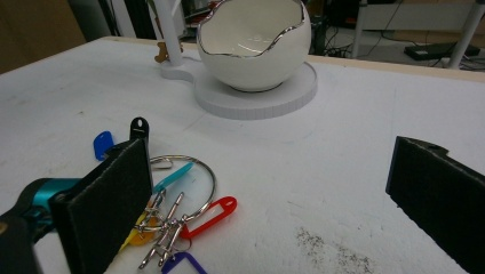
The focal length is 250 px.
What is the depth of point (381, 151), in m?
0.227
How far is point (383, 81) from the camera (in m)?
0.325
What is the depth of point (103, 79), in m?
0.420
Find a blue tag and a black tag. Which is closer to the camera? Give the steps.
Blue tag: at (103, 143), depth ~ 26.4 cm
Black tag: at (138, 127), depth ~ 23.7 cm
Depths: 23.7 < 26.4
Closer to the camera: black tag
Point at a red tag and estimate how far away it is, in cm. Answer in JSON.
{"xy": [212, 220], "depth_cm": 17.5}
